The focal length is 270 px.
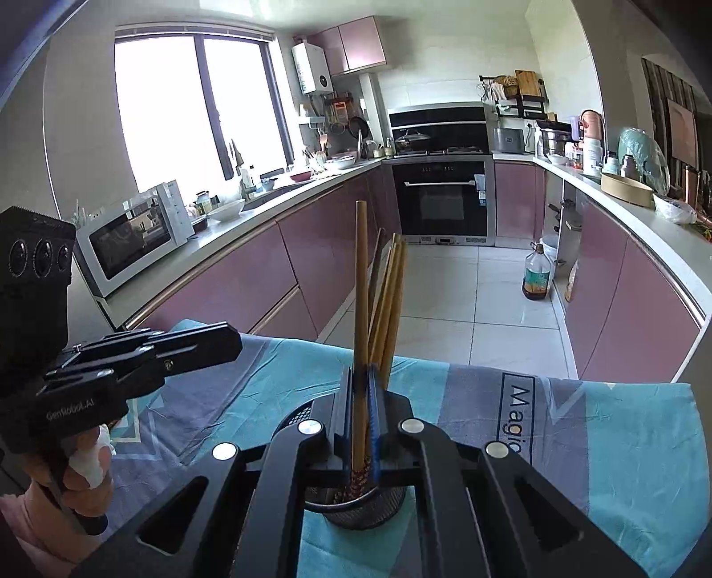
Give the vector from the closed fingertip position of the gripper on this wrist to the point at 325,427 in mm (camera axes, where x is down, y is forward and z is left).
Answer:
(0, -53, 11)

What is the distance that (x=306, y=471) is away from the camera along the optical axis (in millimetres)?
63

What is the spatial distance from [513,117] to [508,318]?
5.869 feet

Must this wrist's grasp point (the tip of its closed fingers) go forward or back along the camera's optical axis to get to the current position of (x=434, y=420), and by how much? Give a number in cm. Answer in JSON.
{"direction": "forward", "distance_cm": 10.4}

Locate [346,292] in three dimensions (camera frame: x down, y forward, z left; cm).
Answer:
(-9.2, 158.5, 6.8)

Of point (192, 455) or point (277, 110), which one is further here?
point (277, 110)

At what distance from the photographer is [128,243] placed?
592 mm

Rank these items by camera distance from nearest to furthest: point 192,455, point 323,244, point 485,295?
1. point 192,455
2. point 323,244
3. point 485,295

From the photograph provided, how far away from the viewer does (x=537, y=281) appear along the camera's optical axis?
4.257 ft

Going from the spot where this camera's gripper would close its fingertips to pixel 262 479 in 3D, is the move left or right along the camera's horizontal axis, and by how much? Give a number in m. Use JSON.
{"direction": "left", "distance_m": 0.024}

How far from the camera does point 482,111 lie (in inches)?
65.13

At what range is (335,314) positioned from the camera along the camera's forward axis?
147.9 cm

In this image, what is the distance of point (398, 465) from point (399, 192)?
7.283ft

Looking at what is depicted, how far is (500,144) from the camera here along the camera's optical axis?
155.0 cm

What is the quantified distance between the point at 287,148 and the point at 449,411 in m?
2.250

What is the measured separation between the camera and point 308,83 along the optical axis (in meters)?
1.626

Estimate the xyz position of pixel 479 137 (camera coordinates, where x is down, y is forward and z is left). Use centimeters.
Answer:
(-141.6, 177.9, -100.9)

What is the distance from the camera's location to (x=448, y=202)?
6.317ft

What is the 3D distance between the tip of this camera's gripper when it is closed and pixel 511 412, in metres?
0.179

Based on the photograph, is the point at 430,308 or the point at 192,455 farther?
the point at 430,308

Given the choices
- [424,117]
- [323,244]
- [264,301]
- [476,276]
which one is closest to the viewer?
[264,301]

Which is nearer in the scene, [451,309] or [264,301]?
[264,301]

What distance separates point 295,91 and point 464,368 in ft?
7.645

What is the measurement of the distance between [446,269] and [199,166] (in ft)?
5.659

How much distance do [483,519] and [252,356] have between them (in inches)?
13.69

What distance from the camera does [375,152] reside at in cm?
212.8

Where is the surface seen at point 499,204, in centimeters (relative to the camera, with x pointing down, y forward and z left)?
(-78.2, 175.1, -106.5)
